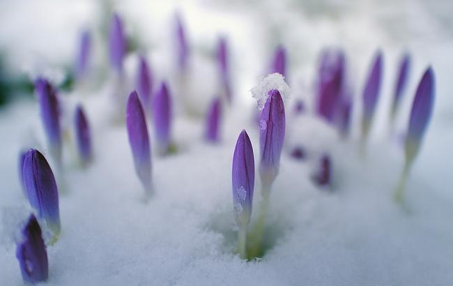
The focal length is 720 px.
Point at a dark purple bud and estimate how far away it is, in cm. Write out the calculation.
Pixel: (139, 139)
Endpoints: (131, 92), (147, 191)
Apparent size = sqrt((147 - 131)**2 + (191 - 92)**2) = 100 px
Actual size ~ 3.4 cm
Distance from the camera = focal length * actual size / apparent size = 720 * 3.4 / 100 = 24.5 cm
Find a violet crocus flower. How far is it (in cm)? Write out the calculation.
Pixel: (272, 138)
Endpoints: (265, 197), (274, 89)
Apparent size = sqrt((274 - 265)**2 + (197 - 89)**2) = 108 px
Actual size ~ 3.3 cm
Distance from the camera = focal length * actual size / apparent size = 720 * 3.3 / 108 = 22.0 cm
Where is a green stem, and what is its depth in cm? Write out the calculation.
Pixel: (242, 242)
Endpoints: (242, 227), (242, 259)
Apparent size = 259 - 227 = 32 px
Actual size ~ 1.0 cm
Distance from the camera = focal length * actual size / apparent size = 720 * 1.0 / 32 = 22.5 cm
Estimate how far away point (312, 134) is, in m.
0.289
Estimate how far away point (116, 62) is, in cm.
30.7
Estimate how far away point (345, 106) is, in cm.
29.9
